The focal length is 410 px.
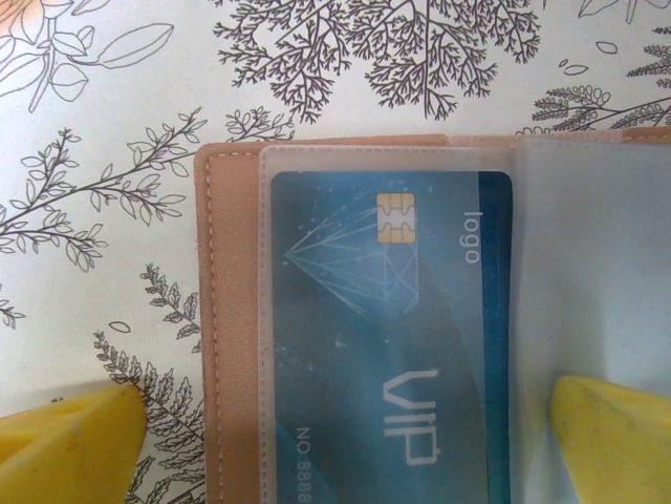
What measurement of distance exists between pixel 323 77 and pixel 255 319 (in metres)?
0.062

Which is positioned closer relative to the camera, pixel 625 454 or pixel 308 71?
pixel 625 454

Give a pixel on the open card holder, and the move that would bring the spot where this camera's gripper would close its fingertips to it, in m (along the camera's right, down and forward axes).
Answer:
(223, 314), offset (-0.029, -0.020, 0.004)

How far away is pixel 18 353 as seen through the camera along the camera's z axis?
97mm

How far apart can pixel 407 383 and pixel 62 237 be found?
89mm

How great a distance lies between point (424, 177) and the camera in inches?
3.72

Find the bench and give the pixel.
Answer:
[104,158]

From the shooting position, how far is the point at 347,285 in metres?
0.091

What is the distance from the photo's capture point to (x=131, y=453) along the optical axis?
8.9 cm

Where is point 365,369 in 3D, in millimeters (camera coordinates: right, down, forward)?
(6, 26, 90)

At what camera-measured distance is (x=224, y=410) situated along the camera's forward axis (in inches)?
3.78

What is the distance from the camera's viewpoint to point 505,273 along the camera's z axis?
0.093 meters

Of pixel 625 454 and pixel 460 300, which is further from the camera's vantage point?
pixel 460 300

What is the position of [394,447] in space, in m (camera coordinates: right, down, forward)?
(0.012, 0.043, 0.090)

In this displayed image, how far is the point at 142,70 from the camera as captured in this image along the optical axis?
4.02 inches

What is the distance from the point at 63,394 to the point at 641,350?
0.448 ft

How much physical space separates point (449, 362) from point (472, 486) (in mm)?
28

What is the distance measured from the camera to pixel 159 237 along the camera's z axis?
9.9cm
